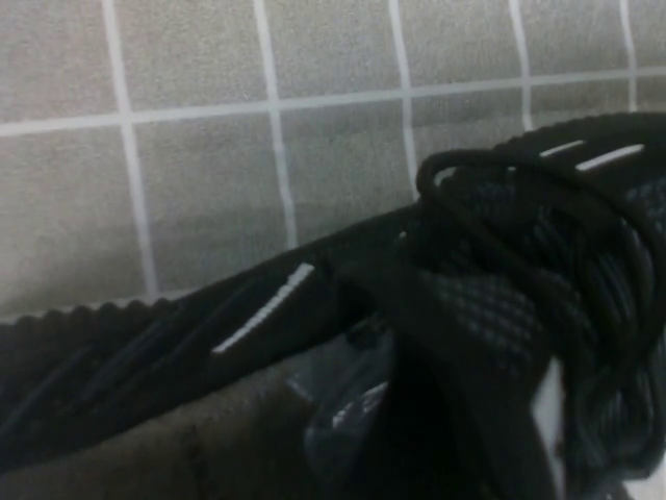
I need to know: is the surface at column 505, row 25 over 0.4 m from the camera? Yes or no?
no

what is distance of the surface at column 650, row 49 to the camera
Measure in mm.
202 mm

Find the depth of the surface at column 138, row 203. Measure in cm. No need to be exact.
16 cm

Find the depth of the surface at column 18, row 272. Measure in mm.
155 mm

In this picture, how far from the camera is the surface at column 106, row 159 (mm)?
161 mm

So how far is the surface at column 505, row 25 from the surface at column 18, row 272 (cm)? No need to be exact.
15 cm

